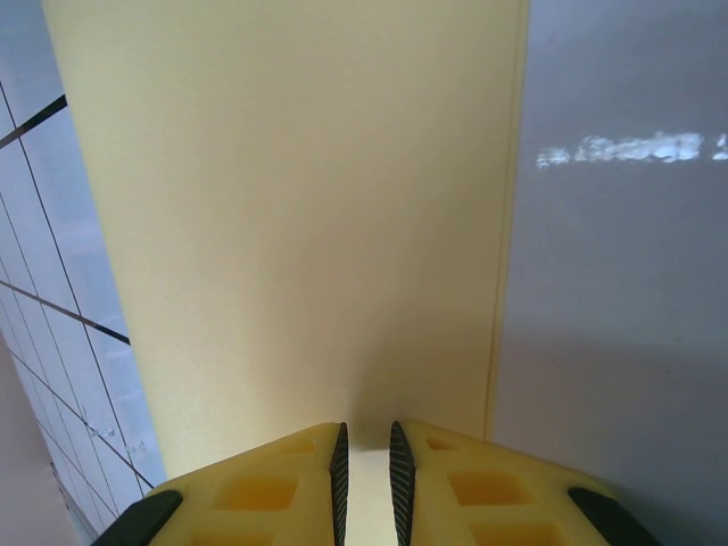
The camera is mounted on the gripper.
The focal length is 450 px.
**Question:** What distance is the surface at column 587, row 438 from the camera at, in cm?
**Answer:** I'd estimate 6.5 cm.

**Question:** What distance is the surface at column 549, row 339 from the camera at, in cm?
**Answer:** I'd estimate 6.3 cm.

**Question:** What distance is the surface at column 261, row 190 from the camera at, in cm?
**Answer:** I'd estimate 9.7 cm.

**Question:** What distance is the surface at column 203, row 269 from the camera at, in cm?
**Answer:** I'd estimate 12.7 cm.

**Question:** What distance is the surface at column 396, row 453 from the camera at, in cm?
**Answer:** I'd estimate 8.3 cm.

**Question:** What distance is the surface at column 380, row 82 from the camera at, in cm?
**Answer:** I'd estimate 6.8 cm.

